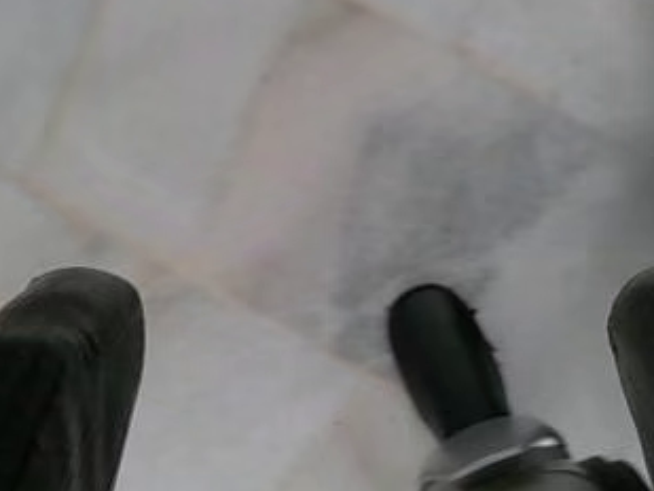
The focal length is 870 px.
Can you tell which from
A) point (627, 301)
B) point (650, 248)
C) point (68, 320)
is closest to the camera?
point (68, 320)

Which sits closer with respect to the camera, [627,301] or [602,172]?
[627,301]

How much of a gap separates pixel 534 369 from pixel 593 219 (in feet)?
0.390

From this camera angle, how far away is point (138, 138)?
0.650 meters

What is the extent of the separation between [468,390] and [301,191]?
0.189 meters

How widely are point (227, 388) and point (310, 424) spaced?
0.068 m

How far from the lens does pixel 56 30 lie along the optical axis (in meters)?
0.654

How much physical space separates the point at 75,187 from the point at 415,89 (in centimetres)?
26.7

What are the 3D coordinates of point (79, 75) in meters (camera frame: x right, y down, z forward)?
(-0.187, -0.129, 0.653)

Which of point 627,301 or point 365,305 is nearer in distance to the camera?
point 627,301

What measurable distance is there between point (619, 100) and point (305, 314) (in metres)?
0.279

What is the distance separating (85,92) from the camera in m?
0.653

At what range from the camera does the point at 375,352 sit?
0.641 m

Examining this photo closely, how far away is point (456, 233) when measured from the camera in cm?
63.8

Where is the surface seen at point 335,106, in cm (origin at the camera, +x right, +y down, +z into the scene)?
(0.7, -10.2, 64.1)

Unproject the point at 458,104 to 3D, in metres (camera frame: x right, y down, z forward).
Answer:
(0.097, -0.103, 0.637)

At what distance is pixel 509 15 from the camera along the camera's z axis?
634mm

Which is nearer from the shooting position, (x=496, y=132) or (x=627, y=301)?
(x=627, y=301)

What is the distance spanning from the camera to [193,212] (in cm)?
64.8

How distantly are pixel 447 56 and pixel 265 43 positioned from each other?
135 mm

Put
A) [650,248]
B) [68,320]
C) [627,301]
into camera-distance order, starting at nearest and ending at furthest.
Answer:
[68,320] → [627,301] → [650,248]

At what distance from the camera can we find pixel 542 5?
2.077 feet

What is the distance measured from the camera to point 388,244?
64.0 centimetres
